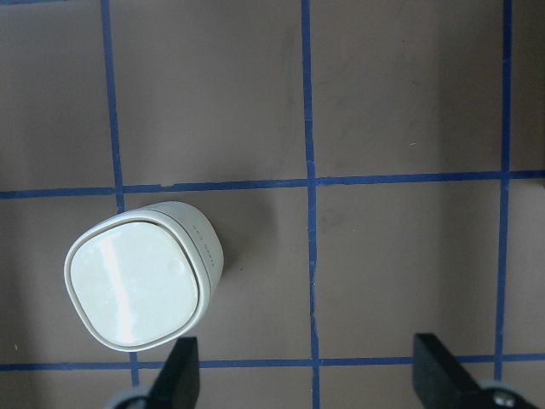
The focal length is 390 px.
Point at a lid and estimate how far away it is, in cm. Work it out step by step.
Position in the image: (133, 287)
Edges: (76, 308), (188, 261)
Size in pixels = √((188 - 76)² + (308 - 261)²) = 121 px
True size ≈ 12.1 cm
Depth = focal length · true size / size in pixels = 390 · 12.1 / 121 = 39.0 cm
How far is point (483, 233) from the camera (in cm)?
48.6
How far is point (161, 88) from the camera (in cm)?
47.8
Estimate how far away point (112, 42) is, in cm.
47.3
